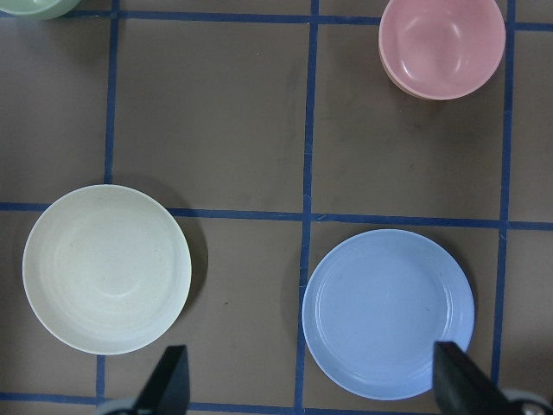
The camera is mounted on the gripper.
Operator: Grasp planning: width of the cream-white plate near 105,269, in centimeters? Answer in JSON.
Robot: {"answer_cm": 20.0}
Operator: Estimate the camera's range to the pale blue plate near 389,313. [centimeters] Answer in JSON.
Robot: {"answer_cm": 48.9}
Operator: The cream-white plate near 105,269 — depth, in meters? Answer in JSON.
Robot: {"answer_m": 0.494}
